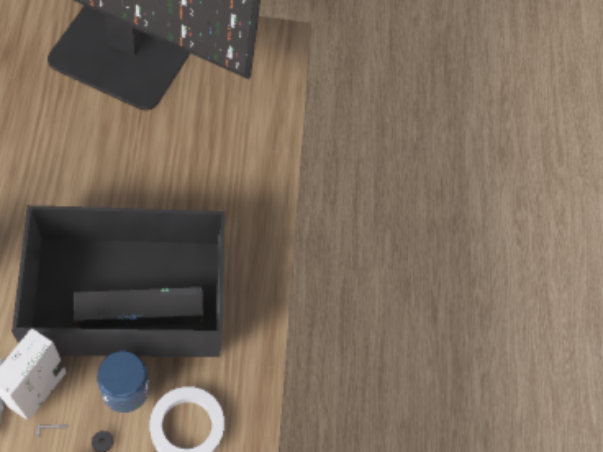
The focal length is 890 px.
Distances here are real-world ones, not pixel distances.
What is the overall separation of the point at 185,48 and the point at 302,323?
2.954ft

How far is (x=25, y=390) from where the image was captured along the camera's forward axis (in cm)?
124.7

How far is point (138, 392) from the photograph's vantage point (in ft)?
4.257

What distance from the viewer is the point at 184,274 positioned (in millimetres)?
1466

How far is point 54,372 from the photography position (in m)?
1.326

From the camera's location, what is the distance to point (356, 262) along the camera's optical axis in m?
2.279

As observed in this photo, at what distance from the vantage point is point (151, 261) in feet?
4.818

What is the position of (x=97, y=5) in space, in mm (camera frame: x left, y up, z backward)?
(348, 375, -1507)

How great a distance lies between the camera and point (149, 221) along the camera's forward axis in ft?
4.620

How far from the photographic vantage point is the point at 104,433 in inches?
52.75

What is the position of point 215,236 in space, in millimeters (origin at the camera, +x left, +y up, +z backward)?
(142, -17, -1467)

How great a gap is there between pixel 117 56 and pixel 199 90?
0.161 metres

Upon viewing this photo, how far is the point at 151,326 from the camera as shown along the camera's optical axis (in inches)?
56.05

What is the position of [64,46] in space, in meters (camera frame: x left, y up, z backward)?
(0.430, 0.325, -1.608)
